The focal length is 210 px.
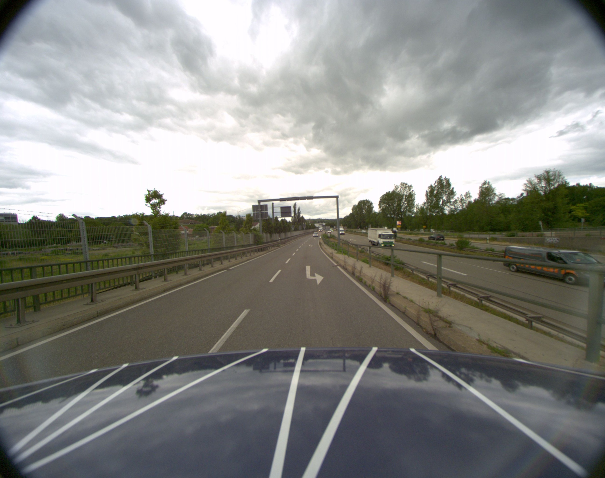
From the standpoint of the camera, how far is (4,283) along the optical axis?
13.5 ft

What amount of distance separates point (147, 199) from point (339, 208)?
75.7ft

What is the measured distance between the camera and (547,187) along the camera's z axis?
42.2 metres

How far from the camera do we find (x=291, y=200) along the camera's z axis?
30361mm

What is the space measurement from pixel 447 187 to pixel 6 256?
290ft

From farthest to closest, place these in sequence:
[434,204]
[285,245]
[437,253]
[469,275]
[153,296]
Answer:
[434,204] → [285,245] → [437,253] → [469,275] → [153,296]

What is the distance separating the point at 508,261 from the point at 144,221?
25.0m

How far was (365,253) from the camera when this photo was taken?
26882 mm

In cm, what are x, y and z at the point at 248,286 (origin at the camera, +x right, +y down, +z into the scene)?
(-203, 166, 779)

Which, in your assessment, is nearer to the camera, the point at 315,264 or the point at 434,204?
the point at 315,264

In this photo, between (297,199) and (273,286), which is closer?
(273,286)

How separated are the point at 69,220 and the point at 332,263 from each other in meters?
11.7

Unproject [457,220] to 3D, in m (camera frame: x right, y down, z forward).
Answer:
(56.21, -7.52, 77.63)

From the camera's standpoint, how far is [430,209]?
74.7m

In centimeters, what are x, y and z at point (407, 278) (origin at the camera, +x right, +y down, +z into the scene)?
(728, 261, 1488)

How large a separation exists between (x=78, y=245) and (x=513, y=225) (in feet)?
229

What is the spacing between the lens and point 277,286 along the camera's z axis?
772 centimetres

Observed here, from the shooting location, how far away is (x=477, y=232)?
2328 inches

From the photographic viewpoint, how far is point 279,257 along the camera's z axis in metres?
19.0

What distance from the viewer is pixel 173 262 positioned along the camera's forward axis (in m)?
9.57

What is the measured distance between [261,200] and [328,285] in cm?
2490

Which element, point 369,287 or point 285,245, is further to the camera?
point 285,245

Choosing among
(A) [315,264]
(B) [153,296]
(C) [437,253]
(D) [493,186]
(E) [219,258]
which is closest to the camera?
(B) [153,296]
